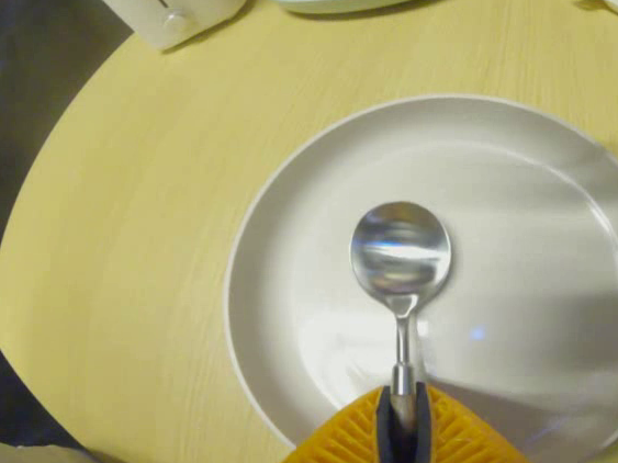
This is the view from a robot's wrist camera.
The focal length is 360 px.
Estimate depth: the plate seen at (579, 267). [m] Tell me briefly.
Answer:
0.138 m, roughly.
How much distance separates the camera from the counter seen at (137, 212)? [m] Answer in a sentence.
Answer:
It's 0.294 m away.
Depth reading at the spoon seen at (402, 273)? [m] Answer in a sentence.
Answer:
That's 0.161 m.
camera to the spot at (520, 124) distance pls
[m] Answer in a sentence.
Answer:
Its depth is about 0.160 m.
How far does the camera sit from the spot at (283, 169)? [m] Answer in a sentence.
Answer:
It's 0.192 m away.
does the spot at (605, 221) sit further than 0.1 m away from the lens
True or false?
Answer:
True
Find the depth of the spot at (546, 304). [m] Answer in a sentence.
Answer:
Its depth is about 0.139 m.
